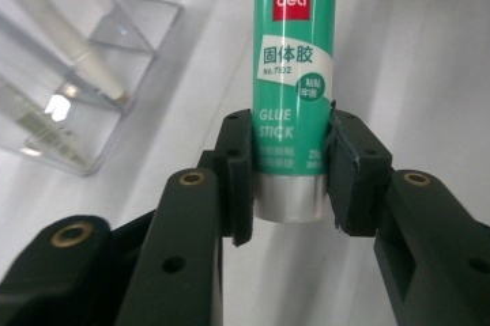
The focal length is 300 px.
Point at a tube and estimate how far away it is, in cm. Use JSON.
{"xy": [293, 22], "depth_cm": 7.5}
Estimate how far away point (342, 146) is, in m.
0.072
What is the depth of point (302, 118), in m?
0.077
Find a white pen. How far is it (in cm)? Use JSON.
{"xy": [67, 37], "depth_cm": 14.3}
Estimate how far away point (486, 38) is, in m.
0.147
